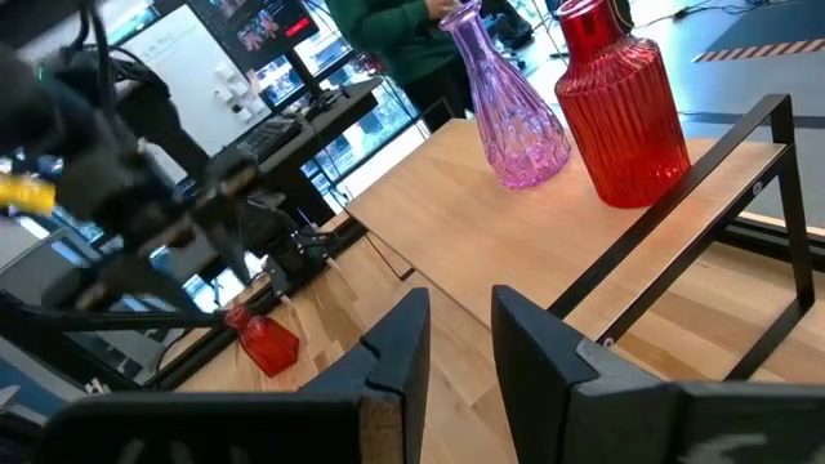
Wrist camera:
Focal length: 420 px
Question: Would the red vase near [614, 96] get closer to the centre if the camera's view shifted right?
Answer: Yes

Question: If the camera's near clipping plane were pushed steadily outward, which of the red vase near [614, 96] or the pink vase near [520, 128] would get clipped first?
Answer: The red vase

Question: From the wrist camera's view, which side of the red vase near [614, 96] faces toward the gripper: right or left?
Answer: Left

